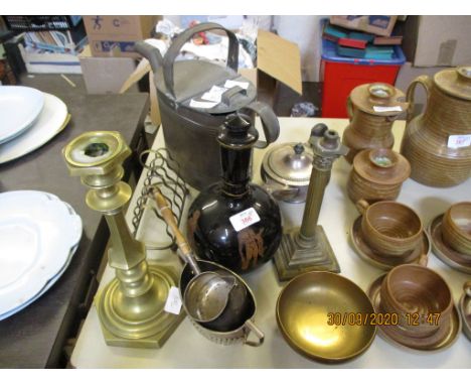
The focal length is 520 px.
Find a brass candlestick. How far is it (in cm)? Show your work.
Pixel: (125, 254)
Opposite edges: (93, 131), (149, 347)
Apparent size = sqrt((149 - 93)^2 + (347 - 131)^2) = 223 px
True size: about 25.4 cm
Distance from the camera = focal length * true size / apparent size = 520 * 25.4 / 223 = 59.2 cm
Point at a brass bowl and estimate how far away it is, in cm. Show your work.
Pixel: (315, 316)
Opposite edges: (284, 288), (367, 347)
Apparent size = sqrt((367 - 284)^2 + (347 - 288)^2) = 102 px
True size: about 12.3 cm
Distance from the camera = focal length * true size / apparent size = 520 * 12.3 / 102 = 62.7 cm
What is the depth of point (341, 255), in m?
0.708
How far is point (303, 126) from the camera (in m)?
0.931
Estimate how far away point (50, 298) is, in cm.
59.5
